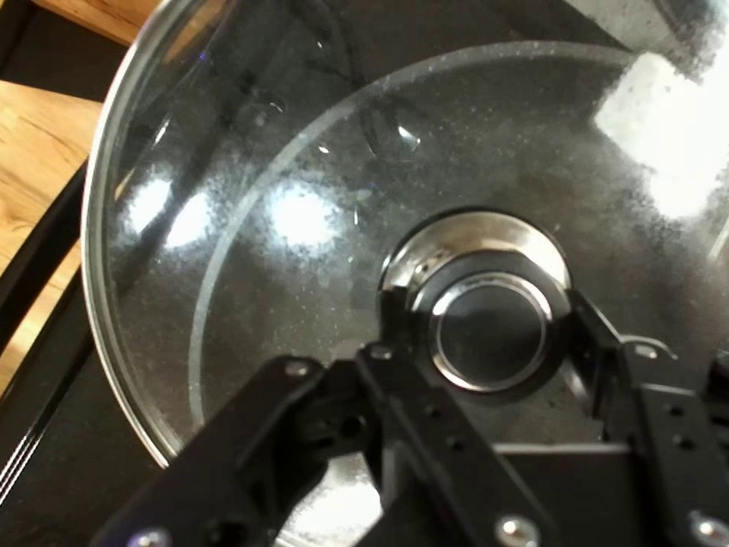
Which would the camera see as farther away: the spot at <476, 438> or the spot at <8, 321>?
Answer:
the spot at <8, 321>
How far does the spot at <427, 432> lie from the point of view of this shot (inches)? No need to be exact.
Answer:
4 inches
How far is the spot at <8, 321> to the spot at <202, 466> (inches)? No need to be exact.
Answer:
15 inches
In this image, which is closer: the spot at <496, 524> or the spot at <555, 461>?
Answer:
the spot at <496, 524>
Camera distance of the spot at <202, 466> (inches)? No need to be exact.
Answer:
4 inches
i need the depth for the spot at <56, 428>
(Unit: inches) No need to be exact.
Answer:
13 inches
